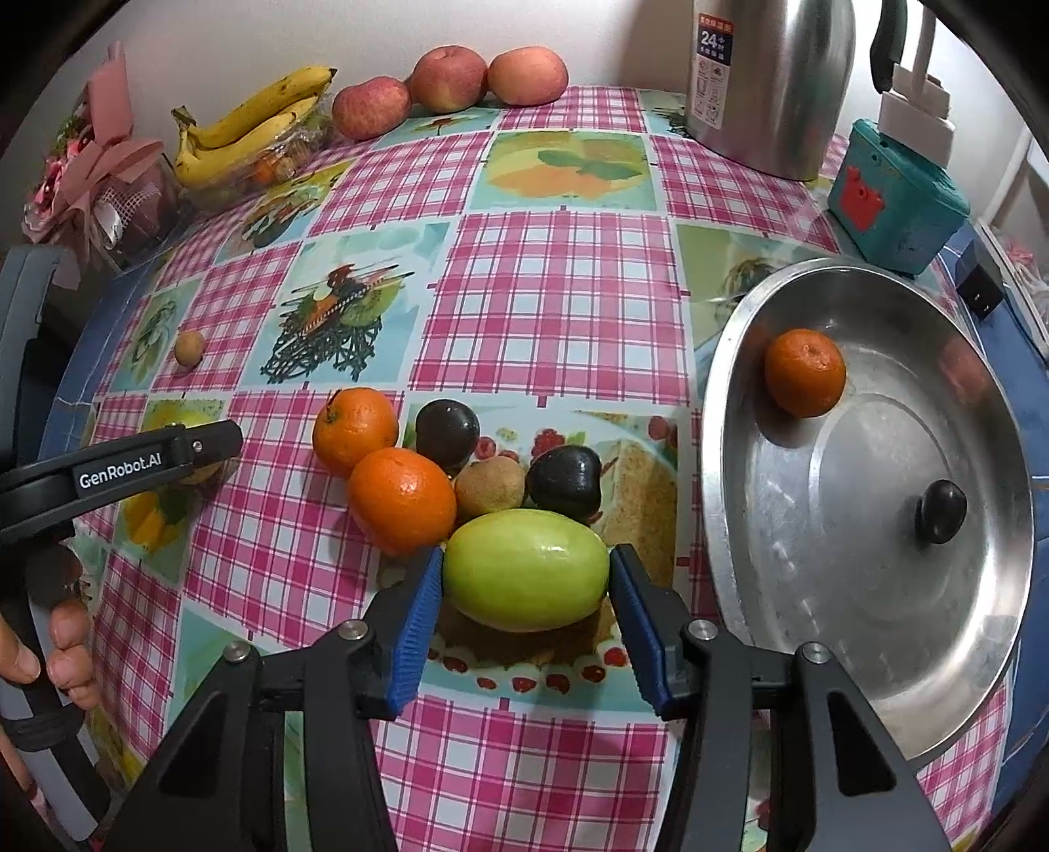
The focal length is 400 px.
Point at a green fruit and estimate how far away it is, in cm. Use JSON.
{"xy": [518, 569], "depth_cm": 10.7}
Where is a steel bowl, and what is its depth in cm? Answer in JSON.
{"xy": [817, 542], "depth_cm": 12.8}
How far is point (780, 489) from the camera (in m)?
0.138
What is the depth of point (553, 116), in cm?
25.4
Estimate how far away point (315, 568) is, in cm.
15.2
